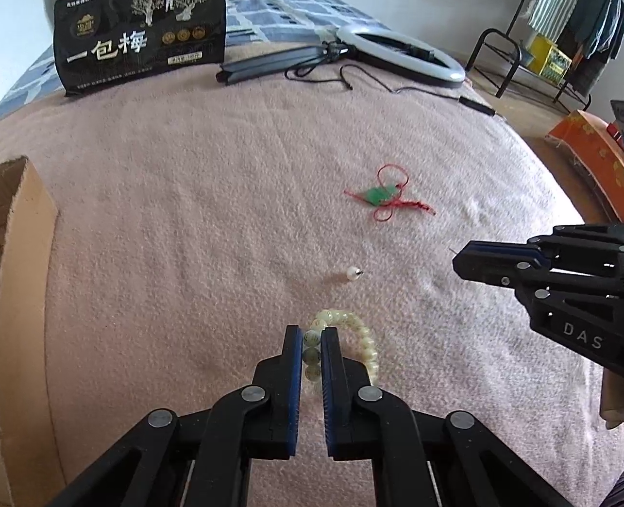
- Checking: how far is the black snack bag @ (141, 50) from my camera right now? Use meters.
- About 0.27 meters
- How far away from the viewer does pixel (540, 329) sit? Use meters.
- About 0.10 meters
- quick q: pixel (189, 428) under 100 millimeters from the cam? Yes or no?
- Yes
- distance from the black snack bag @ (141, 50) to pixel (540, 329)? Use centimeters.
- About 46 centimeters
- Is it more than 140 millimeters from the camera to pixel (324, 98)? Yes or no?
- Yes
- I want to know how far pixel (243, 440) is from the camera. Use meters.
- About 0.06 meters
